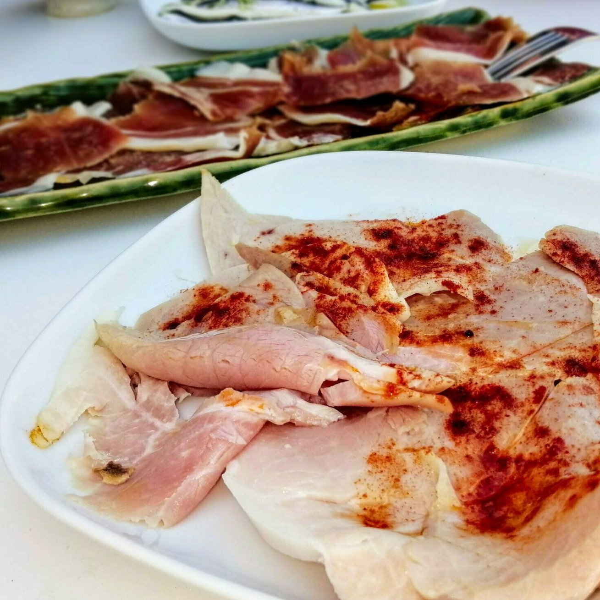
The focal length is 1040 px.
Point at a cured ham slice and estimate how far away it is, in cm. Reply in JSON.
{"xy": [261, 361], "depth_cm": 32.3}
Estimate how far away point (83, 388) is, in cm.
33.3
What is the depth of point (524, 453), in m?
0.310
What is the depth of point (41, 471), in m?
0.311
